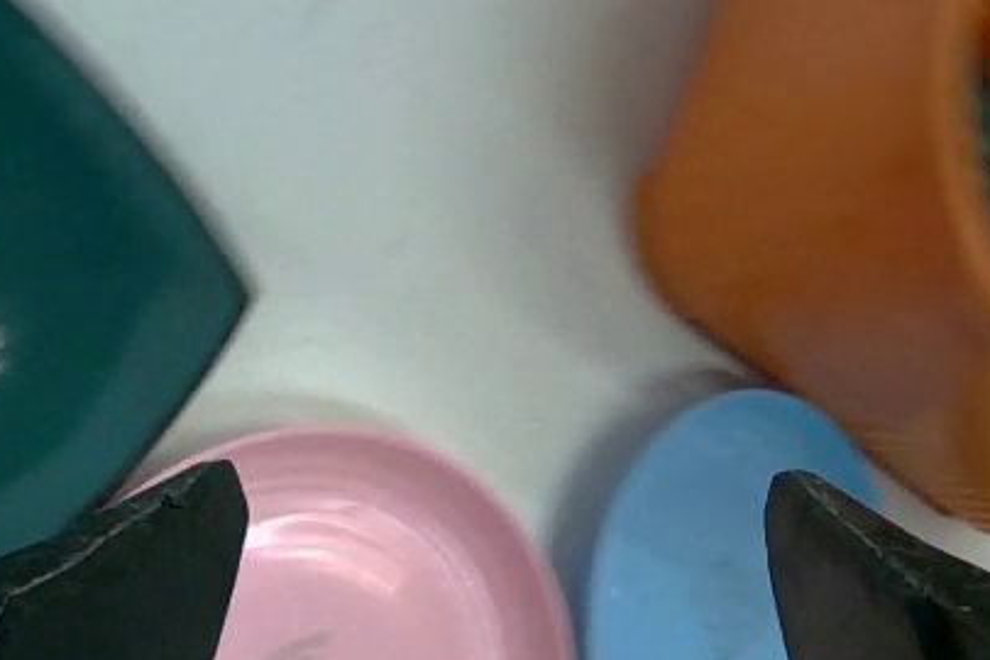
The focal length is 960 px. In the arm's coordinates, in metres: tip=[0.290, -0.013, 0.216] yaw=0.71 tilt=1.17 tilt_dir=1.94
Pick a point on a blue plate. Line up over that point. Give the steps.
Blue plate: at (685, 653)
Spot straight below the gripper: (136, 514)
Error right in the picture ~ 0.239 m
Error up in the picture ~ -0.056 m
Picture right, in the arm's axes = (cos(yaw), sin(yaw)) = (cos(0.71), sin(0.71)) = (0.758, 0.652)
Picture up, in the arm's axes = (-sin(yaw), cos(yaw)) = (-0.652, 0.758)
Move = error right * picture right + error up * picture up = 0.239 * (0.758, 0.652) + (-0.056) * (-0.652, 0.758) = (0.218, 0.113) m
Target = tip + move = (0.290, -0.013) + (0.218, 0.113) = (0.508, 0.100) m
Distance to move = sqrt(0.218**2 + 0.113**2) = 0.246 m
Lined up to begin with (within 0.02 m)? 0.246 >= 0.02, so no
